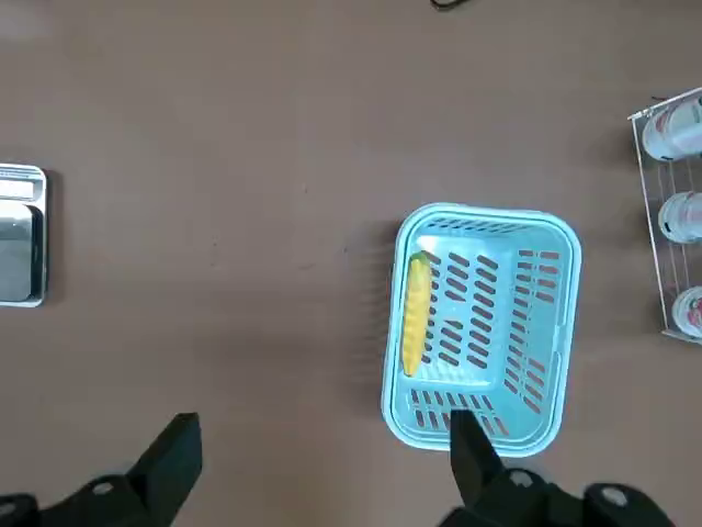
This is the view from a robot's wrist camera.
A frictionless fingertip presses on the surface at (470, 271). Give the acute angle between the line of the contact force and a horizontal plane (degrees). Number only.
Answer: 89
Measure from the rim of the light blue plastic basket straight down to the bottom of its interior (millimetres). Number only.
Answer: 149
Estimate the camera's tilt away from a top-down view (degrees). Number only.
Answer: 3
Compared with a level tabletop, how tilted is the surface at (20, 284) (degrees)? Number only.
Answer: 6
